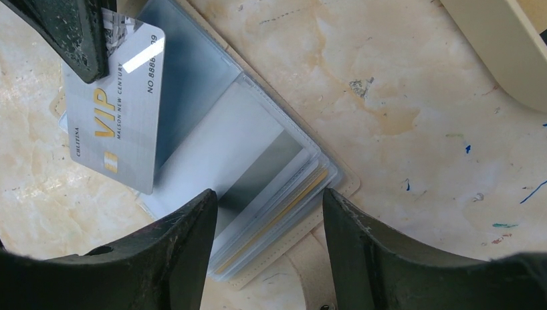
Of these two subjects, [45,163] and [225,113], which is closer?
[225,113]

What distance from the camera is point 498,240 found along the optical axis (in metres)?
0.15

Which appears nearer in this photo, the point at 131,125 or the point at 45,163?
the point at 131,125

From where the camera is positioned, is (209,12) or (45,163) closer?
(209,12)

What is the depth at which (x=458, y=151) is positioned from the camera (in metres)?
0.14

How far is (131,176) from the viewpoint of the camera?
6.06 inches

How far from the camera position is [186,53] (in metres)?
0.15

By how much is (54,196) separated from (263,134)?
15.6 cm

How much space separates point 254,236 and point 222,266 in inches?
1.05

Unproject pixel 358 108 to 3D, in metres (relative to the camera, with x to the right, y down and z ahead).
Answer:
(0.044, -0.024, 0.149)

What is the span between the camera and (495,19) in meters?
0.11

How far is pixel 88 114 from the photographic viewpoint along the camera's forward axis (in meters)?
0.14

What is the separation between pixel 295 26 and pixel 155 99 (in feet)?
0.26

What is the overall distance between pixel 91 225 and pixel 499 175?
0.795ft

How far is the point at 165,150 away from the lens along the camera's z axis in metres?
0.16

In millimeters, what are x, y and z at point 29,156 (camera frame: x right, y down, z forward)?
(-162, 1, 192)

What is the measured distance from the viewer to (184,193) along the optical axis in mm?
156
